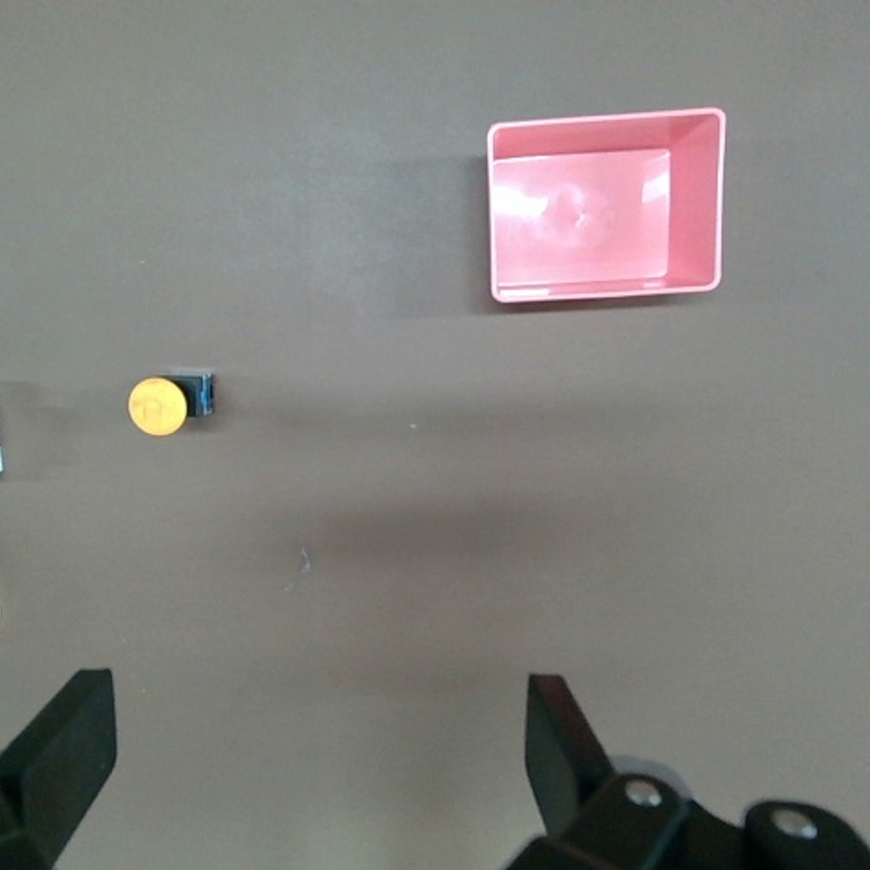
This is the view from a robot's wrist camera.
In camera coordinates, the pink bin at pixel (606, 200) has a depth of 0.50 meters.
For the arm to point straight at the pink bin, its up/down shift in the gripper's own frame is 0.19 meters up.
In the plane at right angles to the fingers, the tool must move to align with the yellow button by 0.13 meters left and 0.04 meters up.
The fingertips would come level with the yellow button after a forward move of 0.31 meters.
